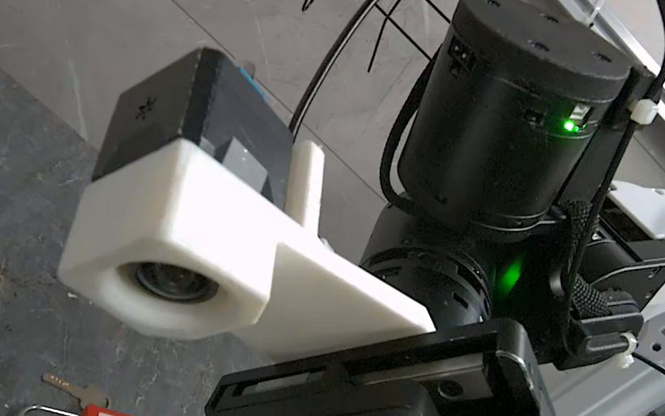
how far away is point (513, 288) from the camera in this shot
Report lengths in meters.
The camera is 0.230 m from point (513, 288).
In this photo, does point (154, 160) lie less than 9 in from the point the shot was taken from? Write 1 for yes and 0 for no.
1
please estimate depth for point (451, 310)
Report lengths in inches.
7.2 in from the camera.
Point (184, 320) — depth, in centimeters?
I'd estimate 10.9 cm.
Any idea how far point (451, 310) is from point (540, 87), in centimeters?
About 7.0 cm, straight-line.
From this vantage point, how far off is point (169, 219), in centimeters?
Looks like 9.1 cm.
